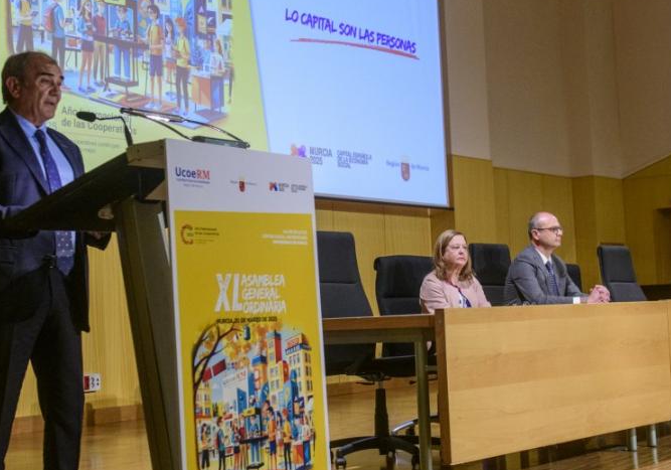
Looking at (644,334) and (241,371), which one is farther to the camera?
(644,334)

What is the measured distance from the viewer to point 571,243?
1234cm

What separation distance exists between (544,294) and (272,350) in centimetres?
285

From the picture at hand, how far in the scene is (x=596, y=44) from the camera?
1272cm

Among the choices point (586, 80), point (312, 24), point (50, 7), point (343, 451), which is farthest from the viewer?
point (586, 80)

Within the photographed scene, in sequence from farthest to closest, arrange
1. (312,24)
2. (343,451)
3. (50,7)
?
(312,24) → (50,7) → (343,451)

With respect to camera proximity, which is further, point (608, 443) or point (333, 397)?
point (333, 397)

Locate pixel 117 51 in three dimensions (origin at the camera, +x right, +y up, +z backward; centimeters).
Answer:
(-132, 111, -644)

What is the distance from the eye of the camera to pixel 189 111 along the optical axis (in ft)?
22.2

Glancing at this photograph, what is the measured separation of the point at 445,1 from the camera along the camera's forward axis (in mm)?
9756

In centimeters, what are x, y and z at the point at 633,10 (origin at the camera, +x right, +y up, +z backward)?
(362, 272, -1292)

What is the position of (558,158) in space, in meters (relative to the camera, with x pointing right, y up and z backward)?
(2.58, 0.88, -12.34)

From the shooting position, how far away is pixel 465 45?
1000 centimetres

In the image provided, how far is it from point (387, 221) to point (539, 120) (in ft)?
11.9

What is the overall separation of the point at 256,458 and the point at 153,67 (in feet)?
15.2

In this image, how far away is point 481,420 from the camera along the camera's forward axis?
3.51m

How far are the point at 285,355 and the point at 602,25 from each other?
37.0 feet

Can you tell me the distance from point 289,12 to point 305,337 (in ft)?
17.7

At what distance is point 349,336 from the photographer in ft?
12.4

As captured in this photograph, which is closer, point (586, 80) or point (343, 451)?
point (343, 451)

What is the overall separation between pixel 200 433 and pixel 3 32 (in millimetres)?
4275

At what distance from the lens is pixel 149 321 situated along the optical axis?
237 cm

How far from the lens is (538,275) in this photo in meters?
5.09
